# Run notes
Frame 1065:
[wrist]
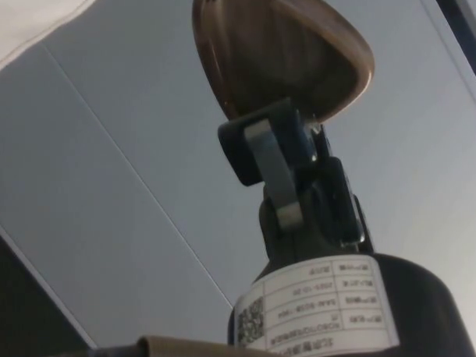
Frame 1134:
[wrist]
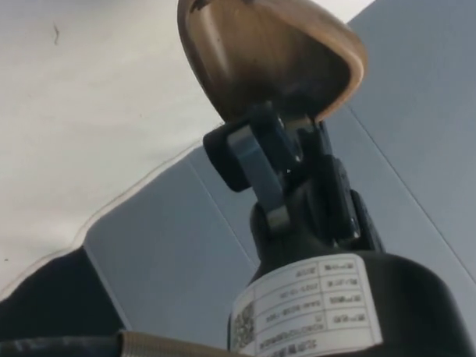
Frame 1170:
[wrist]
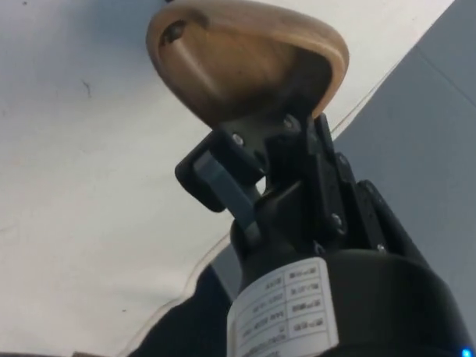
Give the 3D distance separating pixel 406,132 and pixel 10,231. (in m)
Approximately 0.93 m.
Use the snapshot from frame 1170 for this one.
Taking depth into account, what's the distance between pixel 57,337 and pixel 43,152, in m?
Approximately 0.30 m.
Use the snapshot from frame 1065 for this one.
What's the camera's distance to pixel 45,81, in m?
Approximately 1.24 m.
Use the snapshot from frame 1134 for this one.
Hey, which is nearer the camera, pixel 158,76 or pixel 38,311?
Pixel 158,76.
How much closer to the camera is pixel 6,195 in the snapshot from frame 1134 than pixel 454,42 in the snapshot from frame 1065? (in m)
0.72 m.
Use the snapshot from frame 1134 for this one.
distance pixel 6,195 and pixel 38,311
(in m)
Approximately 1.07 m.
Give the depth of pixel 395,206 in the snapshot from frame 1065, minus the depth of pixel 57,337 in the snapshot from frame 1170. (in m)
0.78 m.
